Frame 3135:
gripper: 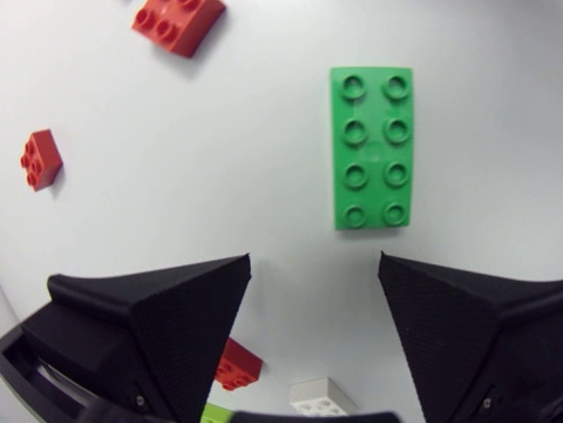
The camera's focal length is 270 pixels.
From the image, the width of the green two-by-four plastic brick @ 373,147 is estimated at 0.031m.
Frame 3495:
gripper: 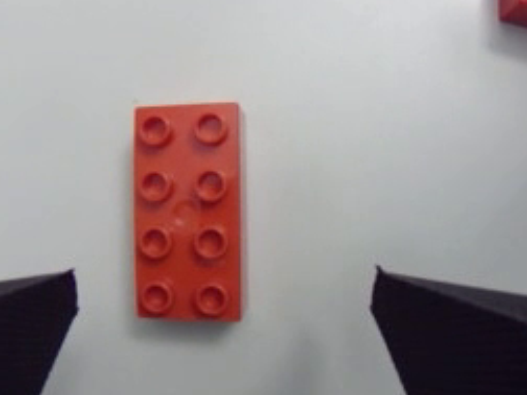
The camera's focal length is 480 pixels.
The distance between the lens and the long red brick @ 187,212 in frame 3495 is 0.133m.
